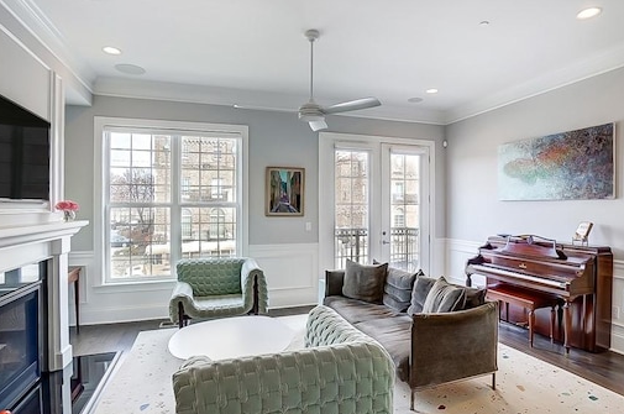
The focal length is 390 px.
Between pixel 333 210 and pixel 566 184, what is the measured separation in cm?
291

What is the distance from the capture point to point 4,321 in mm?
2849

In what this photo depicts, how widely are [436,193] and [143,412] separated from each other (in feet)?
16.0

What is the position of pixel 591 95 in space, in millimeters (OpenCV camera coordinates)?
(2862, -1138, 3814)

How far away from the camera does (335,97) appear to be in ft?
17.4

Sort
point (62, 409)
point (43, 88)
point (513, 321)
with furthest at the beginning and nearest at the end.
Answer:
point (513, 321)
point (43, 88)
point (62, 409)

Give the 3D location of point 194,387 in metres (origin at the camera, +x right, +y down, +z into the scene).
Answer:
(-0.44, 0.68, 1.47)

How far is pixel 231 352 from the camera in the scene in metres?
2.75

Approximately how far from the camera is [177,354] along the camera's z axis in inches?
106

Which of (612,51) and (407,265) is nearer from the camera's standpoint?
(612,51)

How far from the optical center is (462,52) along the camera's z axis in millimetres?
3711

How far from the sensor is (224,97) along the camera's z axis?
5.14 meters

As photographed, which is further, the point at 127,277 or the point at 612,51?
the point at 127,277

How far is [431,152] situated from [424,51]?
2571 mm

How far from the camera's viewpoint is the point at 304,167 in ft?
17.9

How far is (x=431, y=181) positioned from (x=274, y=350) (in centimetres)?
416

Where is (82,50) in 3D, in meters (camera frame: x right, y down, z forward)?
(-2.18, -1.49, 3.92)

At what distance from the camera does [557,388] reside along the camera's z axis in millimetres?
2800

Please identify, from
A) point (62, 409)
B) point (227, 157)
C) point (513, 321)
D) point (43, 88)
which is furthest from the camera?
point (227, 157)

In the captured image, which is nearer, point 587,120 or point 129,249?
point 587,120

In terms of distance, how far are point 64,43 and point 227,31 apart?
1.55 metres

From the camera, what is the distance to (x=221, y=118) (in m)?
5.19

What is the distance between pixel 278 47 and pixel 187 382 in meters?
3.11
